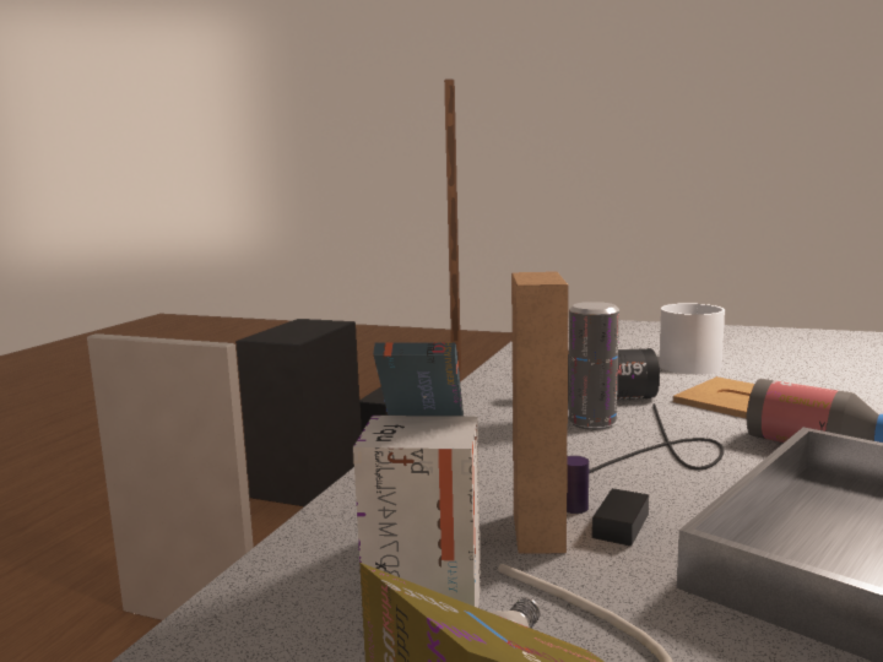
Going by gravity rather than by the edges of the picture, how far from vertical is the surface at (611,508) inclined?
About 90 degrees
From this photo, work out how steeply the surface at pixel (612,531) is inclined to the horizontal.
About 90 degrees
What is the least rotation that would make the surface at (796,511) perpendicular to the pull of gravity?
About 0 degrees
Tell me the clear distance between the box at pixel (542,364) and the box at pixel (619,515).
About 2 cm
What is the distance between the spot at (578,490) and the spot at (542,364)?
About 15 cm
